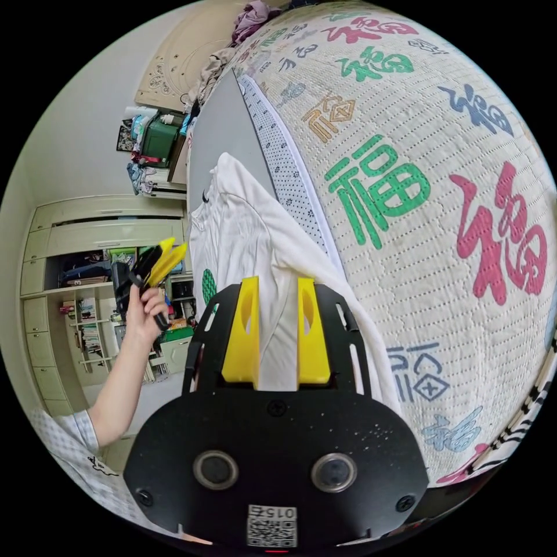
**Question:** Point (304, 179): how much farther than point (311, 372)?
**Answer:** about 169 millimetres

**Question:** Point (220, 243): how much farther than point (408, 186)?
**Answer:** about 289 millimetres

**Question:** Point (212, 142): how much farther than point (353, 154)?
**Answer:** about 328 millimetres

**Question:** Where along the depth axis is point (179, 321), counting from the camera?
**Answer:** about 2529 millimetres

